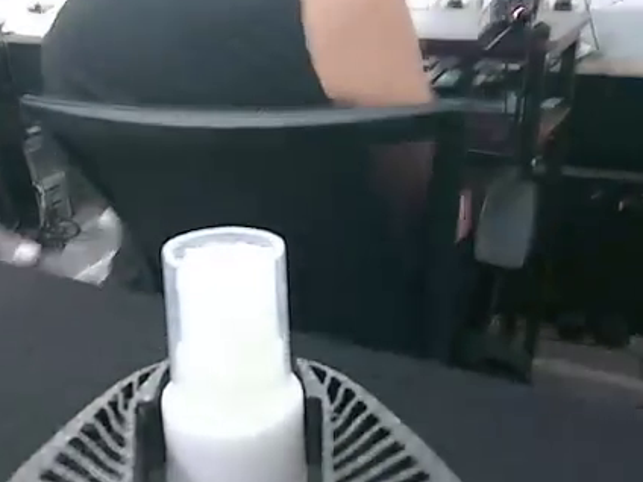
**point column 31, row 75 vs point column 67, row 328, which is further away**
point column 31, row 75

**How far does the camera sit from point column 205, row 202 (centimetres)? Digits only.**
59.3

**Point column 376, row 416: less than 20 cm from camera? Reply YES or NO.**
YES

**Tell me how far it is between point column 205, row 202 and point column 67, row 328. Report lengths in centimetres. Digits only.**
15.6

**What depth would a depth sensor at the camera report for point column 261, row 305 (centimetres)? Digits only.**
11.3

